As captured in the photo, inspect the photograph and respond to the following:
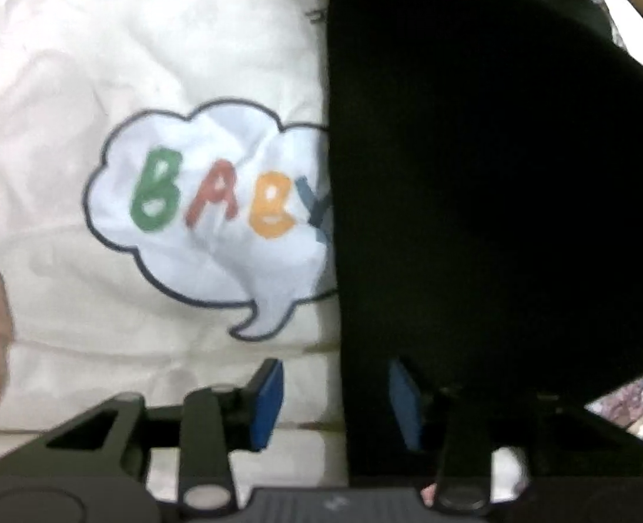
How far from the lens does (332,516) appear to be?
54mm

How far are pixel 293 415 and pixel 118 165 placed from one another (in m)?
0.164

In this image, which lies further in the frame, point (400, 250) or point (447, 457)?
point (400, 250)

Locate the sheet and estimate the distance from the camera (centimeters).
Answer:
(104, 56), 21.0 centimeters

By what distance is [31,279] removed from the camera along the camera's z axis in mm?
182

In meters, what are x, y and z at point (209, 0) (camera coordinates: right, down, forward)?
(-0.075, -0.170, 0.238)

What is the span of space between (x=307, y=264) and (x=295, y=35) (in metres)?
0.151

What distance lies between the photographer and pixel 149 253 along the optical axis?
0.208 m

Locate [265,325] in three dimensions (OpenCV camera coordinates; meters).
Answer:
(-0.029, 0.033, 0.223)

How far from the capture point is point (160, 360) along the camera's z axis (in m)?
0.201

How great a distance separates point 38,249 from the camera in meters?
0.185

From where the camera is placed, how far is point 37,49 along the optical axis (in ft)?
0.628

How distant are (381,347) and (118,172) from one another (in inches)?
6.66

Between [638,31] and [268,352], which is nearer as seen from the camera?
[268,352]

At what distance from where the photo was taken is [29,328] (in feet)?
0.588

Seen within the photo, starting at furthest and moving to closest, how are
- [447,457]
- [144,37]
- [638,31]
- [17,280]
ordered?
[638,31] > [144,37] > [17,280] > [447,457]

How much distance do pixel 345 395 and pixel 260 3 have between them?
0.252 meters

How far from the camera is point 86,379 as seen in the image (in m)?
0.186
